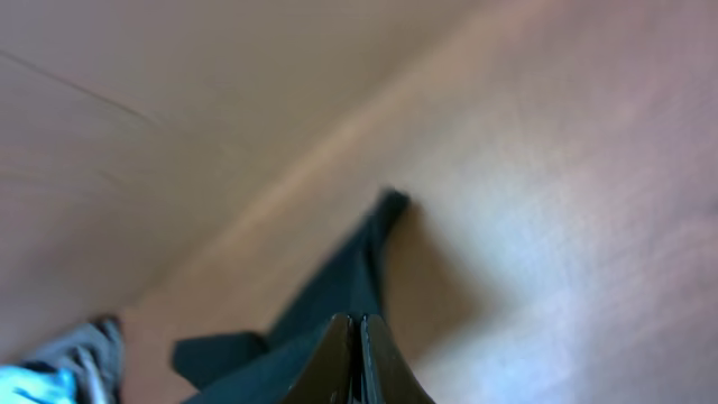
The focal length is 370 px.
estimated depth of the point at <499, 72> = 475 mm
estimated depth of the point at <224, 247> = 651 mm
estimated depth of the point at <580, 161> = 405 mm
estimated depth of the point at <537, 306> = 392 mm
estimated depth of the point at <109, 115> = 403 mm
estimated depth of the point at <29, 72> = 335 mm
